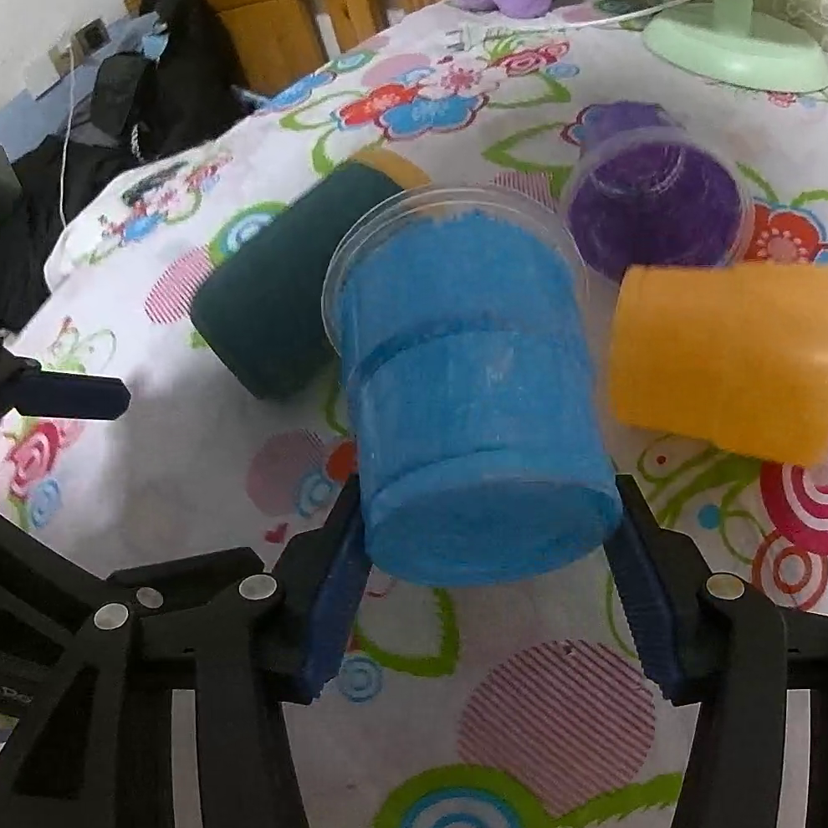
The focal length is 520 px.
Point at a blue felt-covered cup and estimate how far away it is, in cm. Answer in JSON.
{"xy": [468, 396], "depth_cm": 9.3}
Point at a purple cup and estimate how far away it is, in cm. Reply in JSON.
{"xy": [653, 203], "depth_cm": 19.4}
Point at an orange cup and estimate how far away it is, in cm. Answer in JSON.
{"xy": [728, 354], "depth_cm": 12.8}
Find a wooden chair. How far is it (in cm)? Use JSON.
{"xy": [293, 2], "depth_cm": 65.9}
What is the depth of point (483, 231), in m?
0.116
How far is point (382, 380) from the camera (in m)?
0.102
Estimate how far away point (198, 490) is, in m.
0.189
